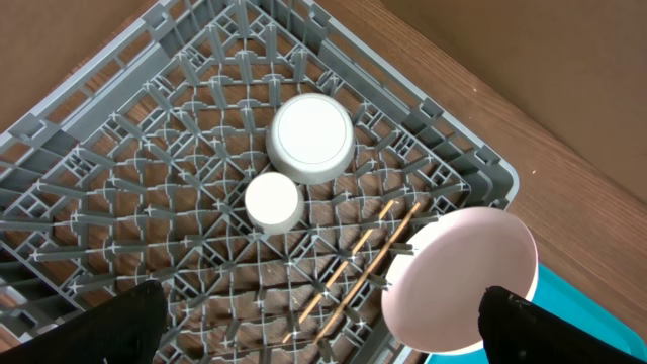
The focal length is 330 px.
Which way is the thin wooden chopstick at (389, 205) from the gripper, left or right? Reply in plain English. To reach the thin wooden chopstick at (389, 205), the hand has to go right.
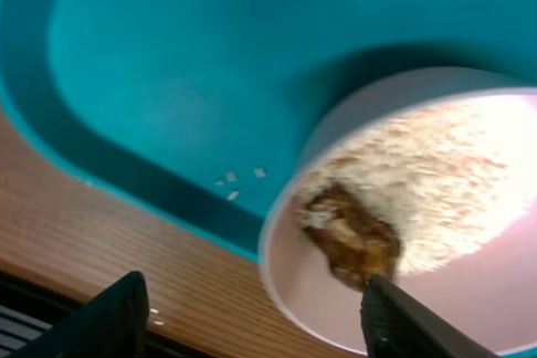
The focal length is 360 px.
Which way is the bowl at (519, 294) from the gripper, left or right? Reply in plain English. To reach the bowl at (519, 294), the hand has to go right.
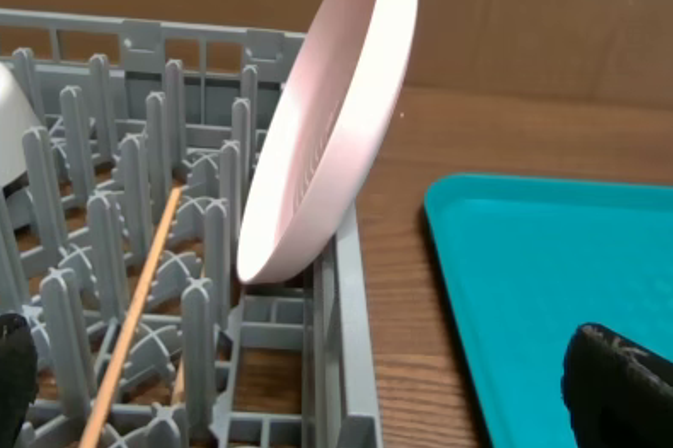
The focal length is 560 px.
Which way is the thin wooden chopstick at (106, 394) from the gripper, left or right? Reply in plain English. To reach the thin wooden chopstick at (106, 394), the hand has to go left.
